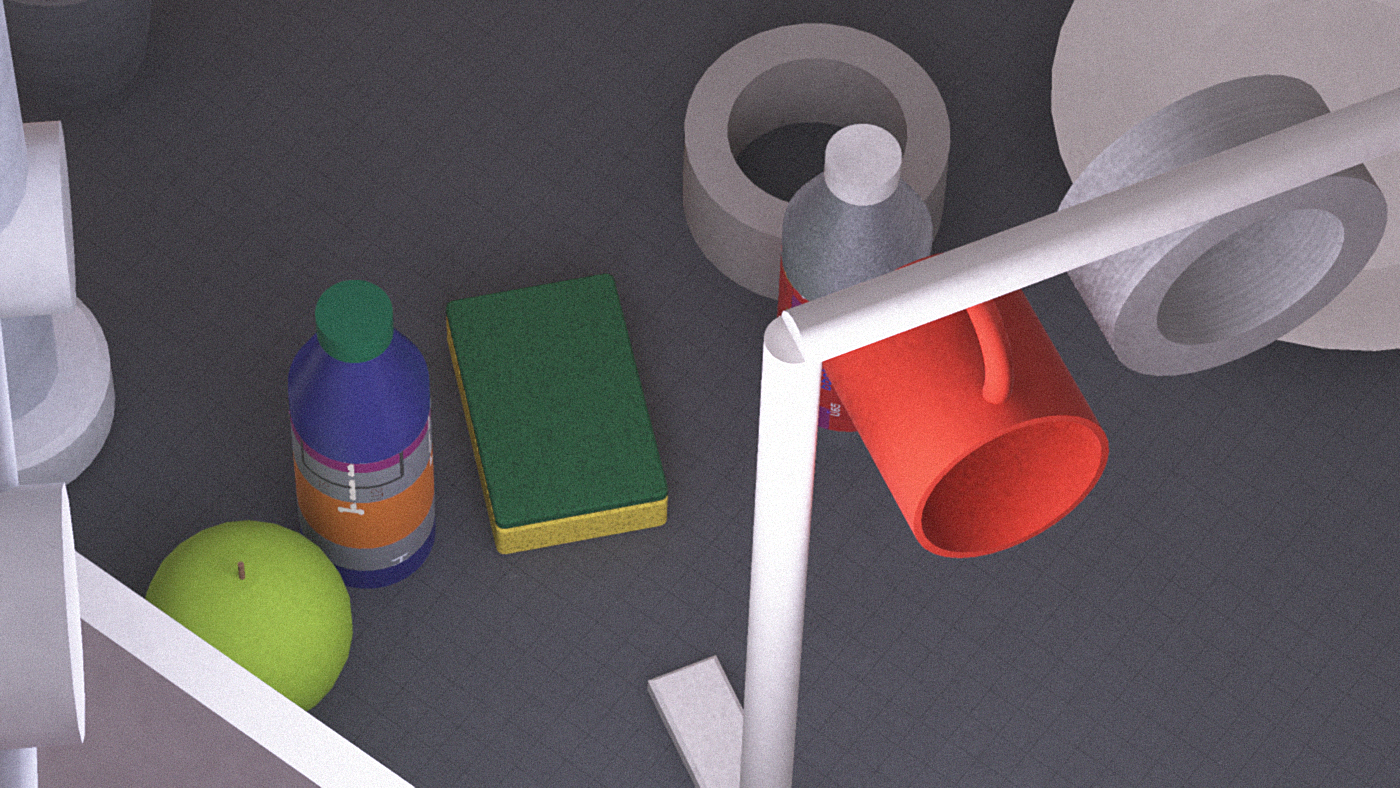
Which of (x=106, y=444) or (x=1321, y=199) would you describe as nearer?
(x=1321, y=199)

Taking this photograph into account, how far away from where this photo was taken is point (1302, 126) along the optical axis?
6.203ft

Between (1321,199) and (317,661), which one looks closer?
(1321,199)

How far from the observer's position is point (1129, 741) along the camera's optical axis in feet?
7.213

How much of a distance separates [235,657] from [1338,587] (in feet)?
1.500

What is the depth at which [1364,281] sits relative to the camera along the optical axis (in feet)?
7.576

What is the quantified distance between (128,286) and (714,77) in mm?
264

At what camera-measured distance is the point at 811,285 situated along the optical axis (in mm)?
2171

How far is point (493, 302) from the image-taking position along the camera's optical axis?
89.38 inches

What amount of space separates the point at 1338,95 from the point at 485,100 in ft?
1.215

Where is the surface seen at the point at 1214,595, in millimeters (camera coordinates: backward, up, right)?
(-2235, -83, 211)

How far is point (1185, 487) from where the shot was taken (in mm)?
2262

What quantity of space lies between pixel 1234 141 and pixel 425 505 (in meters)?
0.434

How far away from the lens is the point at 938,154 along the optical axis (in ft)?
7.509

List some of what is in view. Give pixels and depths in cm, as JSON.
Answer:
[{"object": "sponge", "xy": [556, 413], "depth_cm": 224.2}, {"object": "mug", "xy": [974, 425], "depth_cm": 189.2}]

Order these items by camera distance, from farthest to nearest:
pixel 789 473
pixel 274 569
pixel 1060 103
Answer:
pixel 1060 103 → pixel 274 569 → pixel 789 473

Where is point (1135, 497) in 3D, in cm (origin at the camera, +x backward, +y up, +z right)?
(-225.9, -4.3, 18.1)

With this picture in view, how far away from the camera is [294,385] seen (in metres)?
2.136
